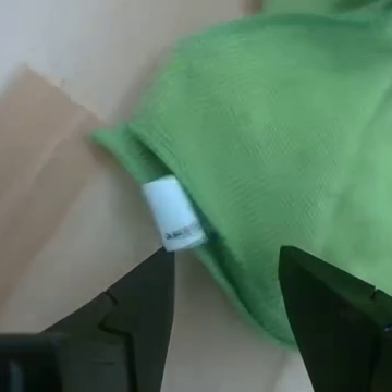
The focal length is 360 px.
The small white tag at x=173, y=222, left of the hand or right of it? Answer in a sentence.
To bring the tool in line with the small white tag at x=173, y=222, nudge it left.
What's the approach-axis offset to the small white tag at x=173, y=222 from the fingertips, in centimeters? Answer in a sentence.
In the gripper's forward direction, the gap from the tips to the small white tag at x=173, y=222 measures 0.6 centimeters.
